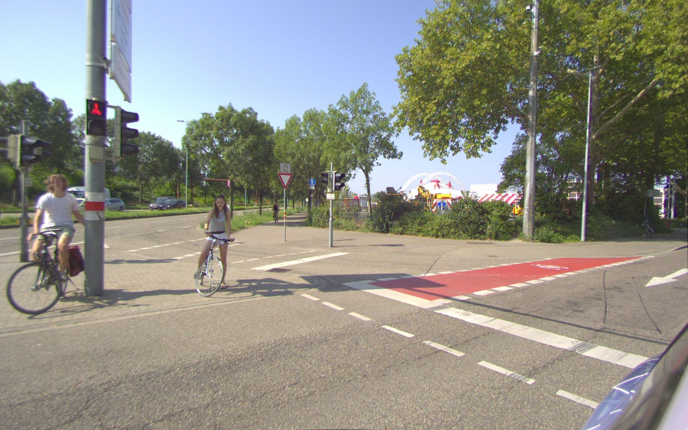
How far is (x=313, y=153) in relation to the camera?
3129cm

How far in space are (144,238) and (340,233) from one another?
9352 millimetres

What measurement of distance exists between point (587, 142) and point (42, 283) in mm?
23035

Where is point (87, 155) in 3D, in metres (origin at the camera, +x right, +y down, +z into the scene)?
(-32.13, -6.83, 45.38)

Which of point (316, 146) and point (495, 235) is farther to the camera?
point (316, 146)

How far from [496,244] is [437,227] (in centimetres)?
343

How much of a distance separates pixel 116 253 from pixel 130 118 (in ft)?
21.0

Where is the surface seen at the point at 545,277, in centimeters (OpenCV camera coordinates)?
(488, 151, 843)

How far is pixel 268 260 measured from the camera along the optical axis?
10.3 metres

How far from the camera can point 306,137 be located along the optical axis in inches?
1133

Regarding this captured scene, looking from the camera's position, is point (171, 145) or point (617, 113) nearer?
point (617, 113)

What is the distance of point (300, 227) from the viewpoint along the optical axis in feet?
77.6

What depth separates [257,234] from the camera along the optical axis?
62.4ft

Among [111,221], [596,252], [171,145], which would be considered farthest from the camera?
[171,145]

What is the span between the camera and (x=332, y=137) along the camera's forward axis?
64.7 feet

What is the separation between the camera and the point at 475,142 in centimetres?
1936

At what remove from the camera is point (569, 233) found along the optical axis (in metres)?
18.3

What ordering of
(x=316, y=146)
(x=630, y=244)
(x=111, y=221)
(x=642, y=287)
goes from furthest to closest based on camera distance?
(x=316, y=146) → (x=111, y=221) → (x=630, y=244) → (x=642, y=287)

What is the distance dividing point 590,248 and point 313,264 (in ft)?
40.5

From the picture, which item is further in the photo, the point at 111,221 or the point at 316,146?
the point at 316,146

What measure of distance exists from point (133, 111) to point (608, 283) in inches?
398

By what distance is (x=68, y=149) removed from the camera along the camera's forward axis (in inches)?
1588

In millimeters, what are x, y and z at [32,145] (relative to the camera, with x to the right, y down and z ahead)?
(-7862, -1618, 9100)
